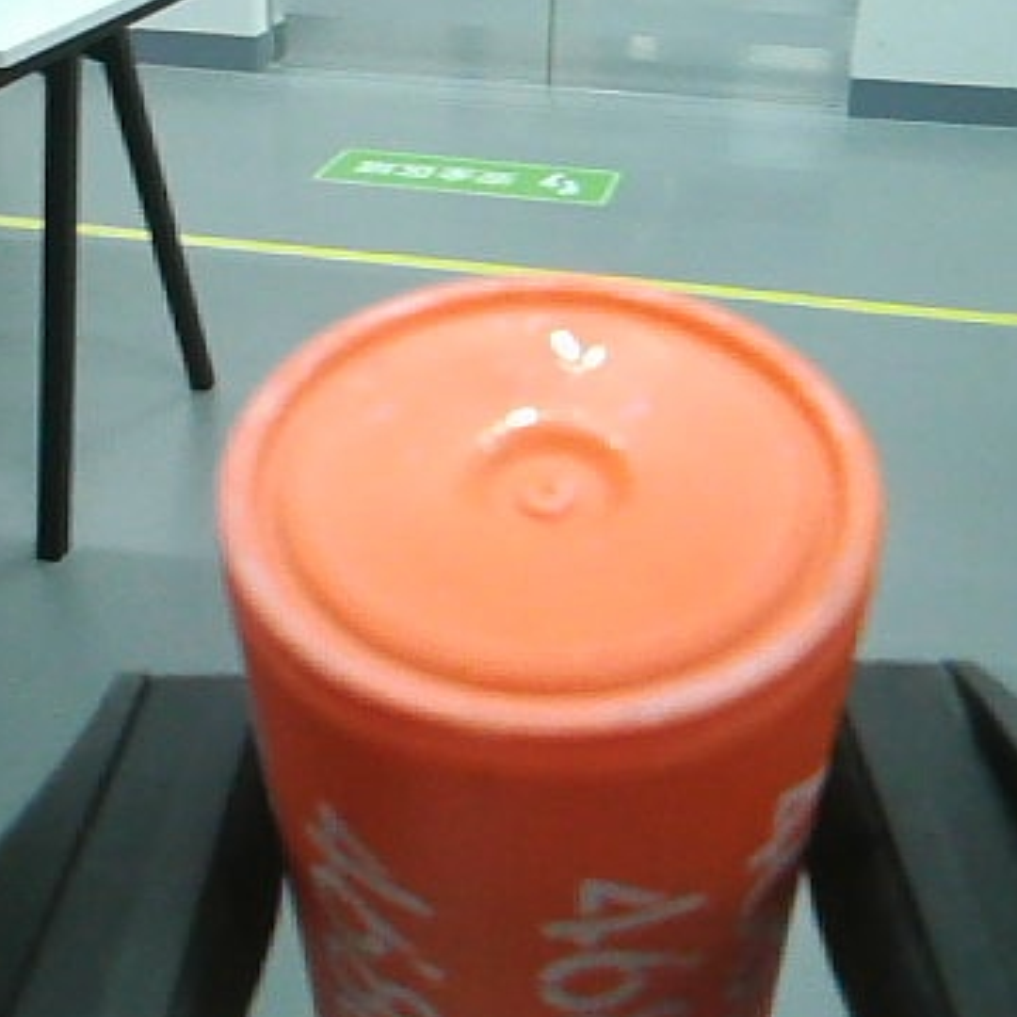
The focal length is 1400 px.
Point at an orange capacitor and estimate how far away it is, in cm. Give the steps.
Position in the image: (549, 600)
Endpoints: (250, 689), (848, 689)
Span in pixels = 848 - 250 = 598 px
True span ≈ 3.7 cm
Distance = focal length · true span / span in pixels = 1400 · 3.7 / 598 = 8.7 cm
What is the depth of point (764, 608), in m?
0.08
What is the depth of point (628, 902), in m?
0.09
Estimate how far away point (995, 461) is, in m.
2.17
